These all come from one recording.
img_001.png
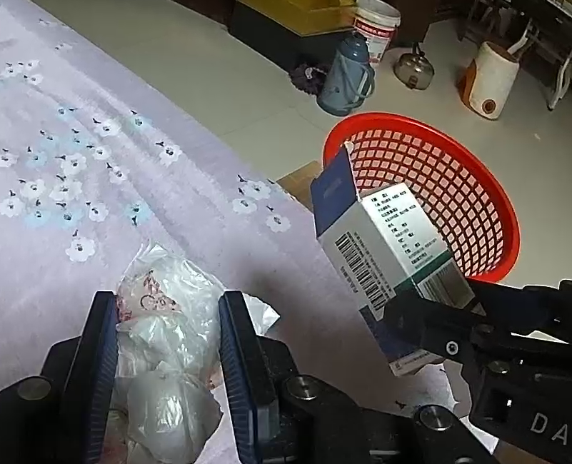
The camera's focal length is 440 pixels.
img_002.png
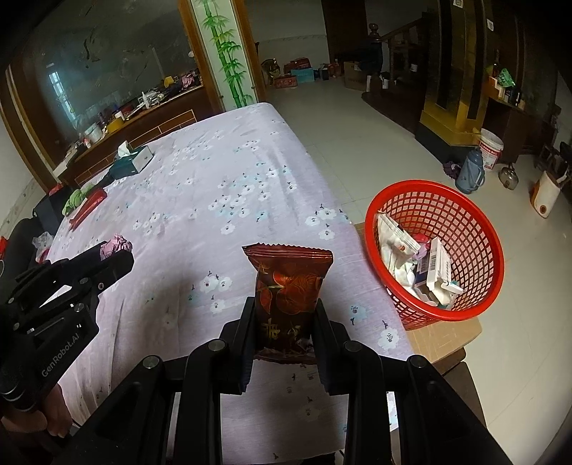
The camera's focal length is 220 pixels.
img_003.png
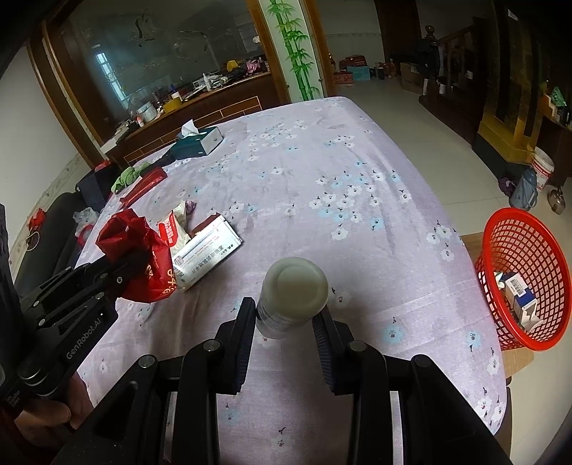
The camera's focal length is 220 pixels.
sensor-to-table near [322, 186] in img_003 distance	0.34 m
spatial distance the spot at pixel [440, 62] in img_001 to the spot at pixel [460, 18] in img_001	1.41 m
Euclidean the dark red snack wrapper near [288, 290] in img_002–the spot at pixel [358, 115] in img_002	2.68 m
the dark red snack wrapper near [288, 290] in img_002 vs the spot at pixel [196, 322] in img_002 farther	The spot at pixel [196, 322] in img_002
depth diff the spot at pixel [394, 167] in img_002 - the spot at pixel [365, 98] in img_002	-0.95 m
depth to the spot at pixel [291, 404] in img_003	0.17 m
